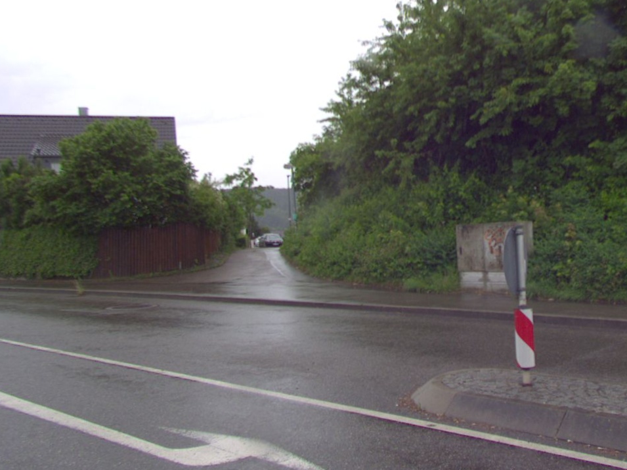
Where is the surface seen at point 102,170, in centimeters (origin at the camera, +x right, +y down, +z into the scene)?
(-682, -207, 2310)

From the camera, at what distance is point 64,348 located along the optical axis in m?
10.3

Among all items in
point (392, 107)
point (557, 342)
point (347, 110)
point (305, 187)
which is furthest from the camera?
point (305, 187)

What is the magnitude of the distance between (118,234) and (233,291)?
8184 mm

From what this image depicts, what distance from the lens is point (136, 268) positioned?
24244mm

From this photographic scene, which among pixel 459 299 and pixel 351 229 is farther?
pixel 351 229

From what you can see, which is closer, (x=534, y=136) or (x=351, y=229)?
(x=534, y=136)

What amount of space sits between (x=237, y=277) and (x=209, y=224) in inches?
157

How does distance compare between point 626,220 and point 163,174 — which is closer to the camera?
point 626,220

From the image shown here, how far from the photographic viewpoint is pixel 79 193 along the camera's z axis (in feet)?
77.4

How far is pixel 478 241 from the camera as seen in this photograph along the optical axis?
15016mm

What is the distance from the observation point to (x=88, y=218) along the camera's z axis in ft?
77.9

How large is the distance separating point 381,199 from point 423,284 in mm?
5470

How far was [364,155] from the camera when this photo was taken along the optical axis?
22.8m

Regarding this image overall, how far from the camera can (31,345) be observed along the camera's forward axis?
10666 millimetres

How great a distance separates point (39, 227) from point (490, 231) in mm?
17470

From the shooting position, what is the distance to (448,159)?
19.2 metres

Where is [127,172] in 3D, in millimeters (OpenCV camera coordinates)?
(-6407, -2161, 24444)

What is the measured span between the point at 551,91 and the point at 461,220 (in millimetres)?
3966

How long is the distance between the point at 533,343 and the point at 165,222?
47.3ft

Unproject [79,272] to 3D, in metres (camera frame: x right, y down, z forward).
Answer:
(-8.04, 1.28, 24.70)

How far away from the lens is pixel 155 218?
24.3 metres

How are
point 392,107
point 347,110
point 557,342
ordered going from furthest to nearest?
point 347,110 > point 392,107 > point 557,342
